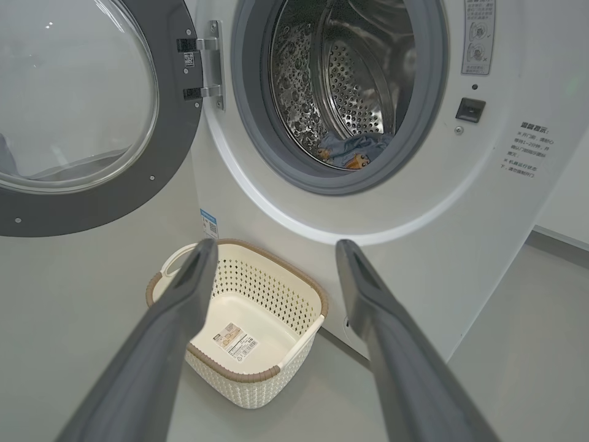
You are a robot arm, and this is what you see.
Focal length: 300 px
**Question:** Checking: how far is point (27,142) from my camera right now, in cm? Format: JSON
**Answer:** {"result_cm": 35.3}

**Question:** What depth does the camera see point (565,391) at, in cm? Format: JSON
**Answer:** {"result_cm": 57.0}

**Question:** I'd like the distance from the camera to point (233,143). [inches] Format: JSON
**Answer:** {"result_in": 22.9}

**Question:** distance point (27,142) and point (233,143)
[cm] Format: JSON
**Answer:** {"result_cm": 32.3}

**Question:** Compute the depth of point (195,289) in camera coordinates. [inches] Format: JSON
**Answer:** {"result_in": 3.4}

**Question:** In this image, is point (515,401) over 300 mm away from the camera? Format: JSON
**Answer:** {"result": true}

